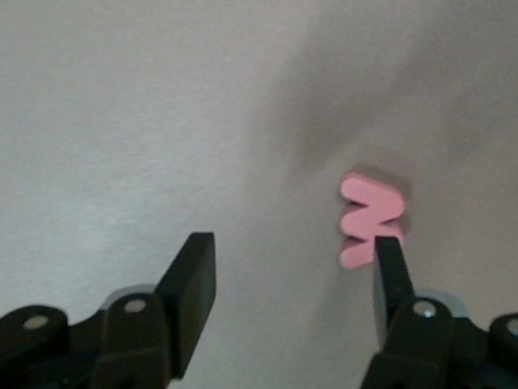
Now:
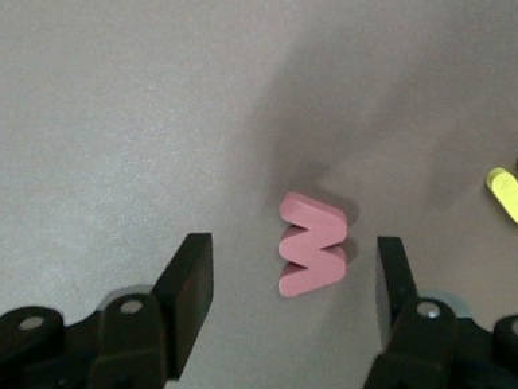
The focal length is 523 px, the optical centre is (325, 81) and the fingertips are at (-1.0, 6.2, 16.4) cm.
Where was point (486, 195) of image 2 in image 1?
out of view
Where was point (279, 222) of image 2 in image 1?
[339, 200]
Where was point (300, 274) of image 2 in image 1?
[361, 247]
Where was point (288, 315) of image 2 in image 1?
[349, 285]
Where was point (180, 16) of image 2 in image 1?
[243, 11]
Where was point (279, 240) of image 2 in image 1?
[340, 216]
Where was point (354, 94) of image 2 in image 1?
[406, 81]
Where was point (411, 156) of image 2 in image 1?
[459, 137]
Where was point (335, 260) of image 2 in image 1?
[393, 233]
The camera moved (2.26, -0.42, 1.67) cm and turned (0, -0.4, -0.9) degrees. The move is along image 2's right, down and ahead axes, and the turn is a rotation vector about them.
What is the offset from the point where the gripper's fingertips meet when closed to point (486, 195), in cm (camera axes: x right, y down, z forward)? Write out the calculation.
In image 1: out of view, so can't triangulate
Depth by eye ~ 18.5 cm
Right of the camera = (x - centre x) * depth / focal length = (486 - 325) * 18.5 / 523 = 5.7 cm
Down from the camera = (y - centre y) * depth / focal length = (195 - 81) * 18.5 / 523 = 4.0 cm
Offset = (right, down, depth) - fingertips = (5.7, 4.0, 18.5) - (-1.0, 6.2, 16.4) = (6.7, -2.2, 2.1) cm
Between the fingers? no
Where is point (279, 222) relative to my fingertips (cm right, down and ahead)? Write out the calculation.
In image 1: (339, 200)
Lens distortion: small
Corrected for the turn = (339, 200) rotated by (0, 0.4, 0.9) degrees = (341, 200)
Parallax in x = 341 - 279 = 62 px
Pixels from centre = 341 - 325 = 16 px
Depth = (focal length * move right - pixels from centre * move ahead) / parallax = (523 * 2.26 - 16 * 1.67) / 62 = (1181.98 - 26.72) / 62 = 1155.26 / 62 = 18.6 cm
Right of the camera = (x - centre x) * depth / focal length = (279 - 325) * 18.6 / 523 = -1.6 cm
Down from the camera = (y - centre y) * depth / focal length = (222 - 81) * 18.6 / 523 = 5.0 cm
Offset = (right, down, depth) - fingertips = (-1.6, 5.0, 18.6) - (-1.0, 6.2, 16.4) = (-0.6, -1.2, 2.2) cm
Between the fingers? no
